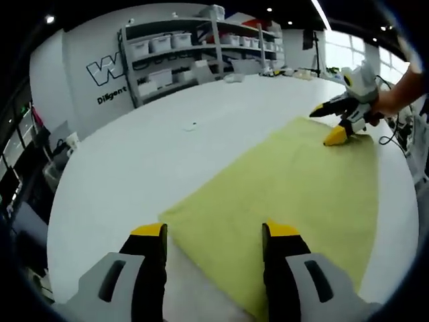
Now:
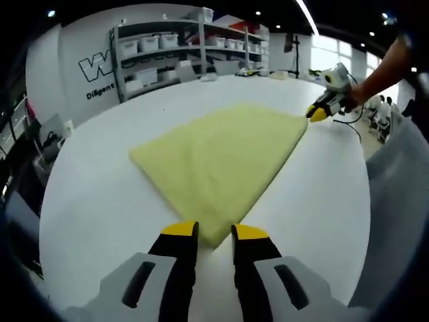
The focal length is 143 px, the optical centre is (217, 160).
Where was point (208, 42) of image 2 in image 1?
[223, 41]
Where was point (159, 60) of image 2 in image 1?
[173, 61]
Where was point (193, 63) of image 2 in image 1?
[209, 63]
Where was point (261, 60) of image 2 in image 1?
[276, 57]
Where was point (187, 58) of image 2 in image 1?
[202, 58]
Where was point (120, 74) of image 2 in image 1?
[132, 77]
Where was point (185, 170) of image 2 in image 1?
hidden
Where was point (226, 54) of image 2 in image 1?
[242, 52]
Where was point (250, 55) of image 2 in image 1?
[265, 53]
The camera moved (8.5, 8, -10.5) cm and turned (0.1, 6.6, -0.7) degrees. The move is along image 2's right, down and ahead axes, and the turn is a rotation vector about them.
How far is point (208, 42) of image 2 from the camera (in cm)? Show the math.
Same point in image 1: (223, 41)
Lens distortion: too large to triangulate
Depth by eye ≈ 225.9 cm
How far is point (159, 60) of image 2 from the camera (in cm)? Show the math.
Same point in image 1: (173, 61)
Lens distortion: too large to triangulate
Depth by eye ≈ 207.5 cm
